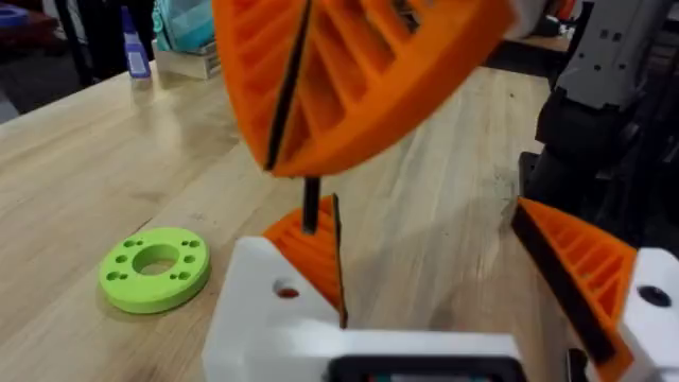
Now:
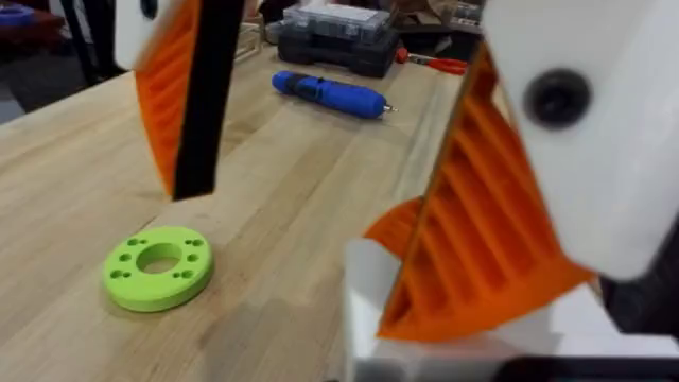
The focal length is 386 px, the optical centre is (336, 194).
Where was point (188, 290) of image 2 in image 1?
[185, 291]
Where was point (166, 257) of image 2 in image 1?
[162, 258]
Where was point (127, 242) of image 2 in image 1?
[124, 243]
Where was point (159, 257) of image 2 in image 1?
[156, 258]
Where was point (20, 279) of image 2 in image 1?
[16, 282]
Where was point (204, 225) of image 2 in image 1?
[200, 226]
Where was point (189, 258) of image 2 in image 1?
[186, 259]
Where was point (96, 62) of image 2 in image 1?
[90, 63]
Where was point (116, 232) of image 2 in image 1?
[113, 233]
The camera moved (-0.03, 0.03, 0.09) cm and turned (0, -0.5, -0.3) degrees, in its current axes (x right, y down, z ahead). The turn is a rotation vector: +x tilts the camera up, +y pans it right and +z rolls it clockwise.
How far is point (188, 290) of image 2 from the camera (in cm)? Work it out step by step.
In image 1: (185, 291)
Lens distortion: small
With the camera's turn undone = (185, 291) rotated by (0, 0.5, 0.3) degrees = (188, 290)
Disparity in x = 188 − 188 = 0 px, too small to triangulate
Depth by eye ≈ 32.4 cm
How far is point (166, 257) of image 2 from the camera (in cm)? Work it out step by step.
In image 1: (162, 258)
Lens distortion: small
With the camera's turn undone = (162, 258) rotated by (0, 0.5, 0.3) degrees = (166, 257)
Disparity in x = 166 − 166 = 0 px, too small to triangulate
Depth by eye ≈ 36.4 cm
